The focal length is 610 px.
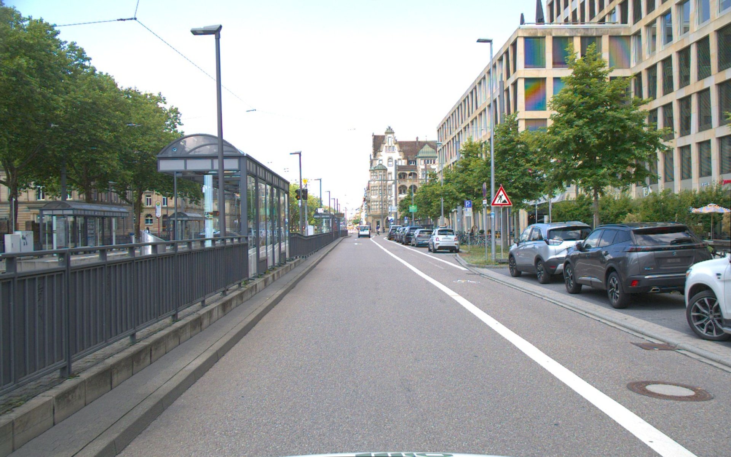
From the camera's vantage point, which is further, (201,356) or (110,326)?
(201,356)

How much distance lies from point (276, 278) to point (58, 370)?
37.0 feet

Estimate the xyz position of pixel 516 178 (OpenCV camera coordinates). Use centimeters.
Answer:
(816, -251, 3472)

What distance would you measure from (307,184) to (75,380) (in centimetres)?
2632

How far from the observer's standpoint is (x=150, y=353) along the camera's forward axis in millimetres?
6194

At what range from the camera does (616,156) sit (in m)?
24.3

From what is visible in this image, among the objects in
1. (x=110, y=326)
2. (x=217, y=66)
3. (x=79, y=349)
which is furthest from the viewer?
(x=217, y=66)

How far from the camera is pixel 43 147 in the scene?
44.8 meters

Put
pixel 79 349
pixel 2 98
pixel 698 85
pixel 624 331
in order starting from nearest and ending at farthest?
1. pixel 79 349
2. pixel 624 331
3. pixel 2 98
4. pixel 698 85

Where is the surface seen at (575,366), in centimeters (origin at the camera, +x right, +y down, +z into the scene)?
(233, 155, 703)

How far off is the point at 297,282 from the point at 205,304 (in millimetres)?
7428

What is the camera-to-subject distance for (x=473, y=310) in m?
11.6

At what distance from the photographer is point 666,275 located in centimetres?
1111

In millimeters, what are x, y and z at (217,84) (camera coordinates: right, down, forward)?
(-2780, -2415, 11131)

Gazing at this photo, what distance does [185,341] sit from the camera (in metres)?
7.37

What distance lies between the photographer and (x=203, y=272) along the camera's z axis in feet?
29.3

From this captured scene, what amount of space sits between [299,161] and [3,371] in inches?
965

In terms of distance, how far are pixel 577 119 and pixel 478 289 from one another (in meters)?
10.4

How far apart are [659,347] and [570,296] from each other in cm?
561

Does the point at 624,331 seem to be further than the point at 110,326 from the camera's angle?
Yes

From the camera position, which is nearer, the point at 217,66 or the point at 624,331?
the point at 624,331

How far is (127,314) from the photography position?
19.5 ft

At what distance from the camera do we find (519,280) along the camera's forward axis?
18.4 m
